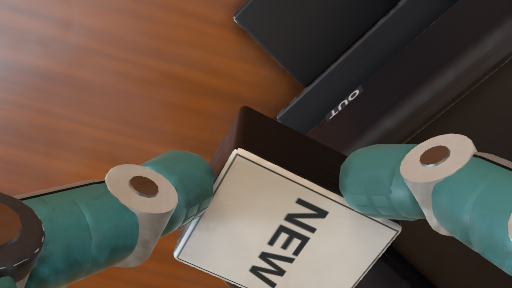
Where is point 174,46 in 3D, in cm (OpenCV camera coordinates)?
(-4.8, -5.8, 28.4)

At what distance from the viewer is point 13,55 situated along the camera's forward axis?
11.40 inches

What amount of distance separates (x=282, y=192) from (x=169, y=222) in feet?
0.098

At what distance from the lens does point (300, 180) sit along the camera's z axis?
0.120 meters

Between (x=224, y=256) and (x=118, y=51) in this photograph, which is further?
(x=118, y=51)

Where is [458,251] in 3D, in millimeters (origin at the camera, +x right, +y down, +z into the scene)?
(105, 56, 250)

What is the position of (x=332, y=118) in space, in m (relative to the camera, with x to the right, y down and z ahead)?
(0.036, -0.012, 0.223)

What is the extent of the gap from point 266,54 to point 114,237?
209mm

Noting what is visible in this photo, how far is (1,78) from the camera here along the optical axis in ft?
0.972

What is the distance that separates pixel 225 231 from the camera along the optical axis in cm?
12.7

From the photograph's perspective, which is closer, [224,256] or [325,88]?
[224,256]

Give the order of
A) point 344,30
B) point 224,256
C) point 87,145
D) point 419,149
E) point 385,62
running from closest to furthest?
point 419,149 → point 224,256 → point 385,62 → point 344,30 → point 87,145

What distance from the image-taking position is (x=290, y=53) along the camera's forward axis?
0.276 metres

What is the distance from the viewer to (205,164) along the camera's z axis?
0.122m

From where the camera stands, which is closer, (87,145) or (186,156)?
(186,156)

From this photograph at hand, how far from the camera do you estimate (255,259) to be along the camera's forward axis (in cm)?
13.1

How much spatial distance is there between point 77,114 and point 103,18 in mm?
65

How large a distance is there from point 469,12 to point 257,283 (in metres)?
0.136

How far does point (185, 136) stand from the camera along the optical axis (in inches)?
12.18

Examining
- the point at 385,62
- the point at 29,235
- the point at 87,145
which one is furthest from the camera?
the point at 87,145

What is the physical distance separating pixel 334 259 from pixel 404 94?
83mm

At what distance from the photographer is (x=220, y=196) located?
12.2 centimetres

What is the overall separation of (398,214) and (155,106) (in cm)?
21.6
